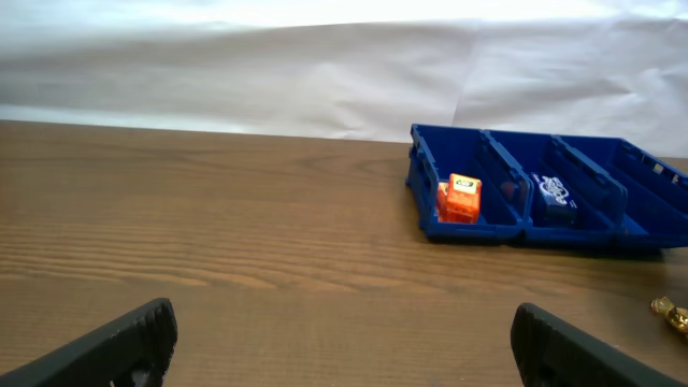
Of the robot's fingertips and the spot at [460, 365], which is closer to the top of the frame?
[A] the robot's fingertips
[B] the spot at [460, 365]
[A]
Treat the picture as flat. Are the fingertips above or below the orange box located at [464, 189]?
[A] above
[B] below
[B]
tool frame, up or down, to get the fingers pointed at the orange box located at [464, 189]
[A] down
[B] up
[A]
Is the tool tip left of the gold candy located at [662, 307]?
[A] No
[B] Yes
[B]
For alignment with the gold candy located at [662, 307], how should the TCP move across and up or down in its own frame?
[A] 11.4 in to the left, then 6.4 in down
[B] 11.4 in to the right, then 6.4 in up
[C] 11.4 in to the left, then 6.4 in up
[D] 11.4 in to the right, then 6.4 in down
[D]
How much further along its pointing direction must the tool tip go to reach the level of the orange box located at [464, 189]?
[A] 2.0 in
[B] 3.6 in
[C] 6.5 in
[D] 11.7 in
[D]
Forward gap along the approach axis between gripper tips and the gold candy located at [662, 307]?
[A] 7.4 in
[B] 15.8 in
[A]
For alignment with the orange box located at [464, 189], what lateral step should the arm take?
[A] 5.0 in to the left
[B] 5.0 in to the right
[B]
